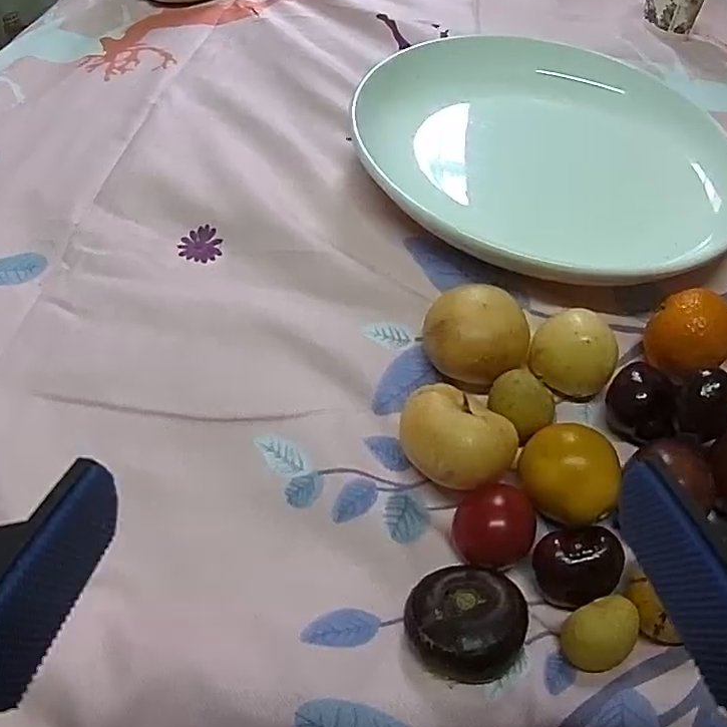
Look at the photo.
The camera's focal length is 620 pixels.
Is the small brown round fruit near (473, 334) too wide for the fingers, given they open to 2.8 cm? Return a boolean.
true
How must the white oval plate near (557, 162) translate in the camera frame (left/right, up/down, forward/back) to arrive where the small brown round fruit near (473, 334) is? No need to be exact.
8 cm to the left, 10 cm down and 12 cm back
